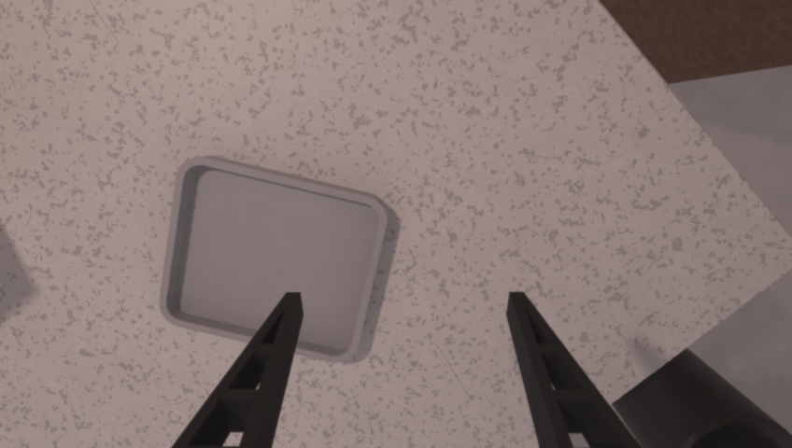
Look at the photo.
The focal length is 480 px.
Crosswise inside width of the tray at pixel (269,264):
11 centimetres
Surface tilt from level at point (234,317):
0 degrees
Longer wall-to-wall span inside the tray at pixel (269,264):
13 centimetres
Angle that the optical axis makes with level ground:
78 degrees
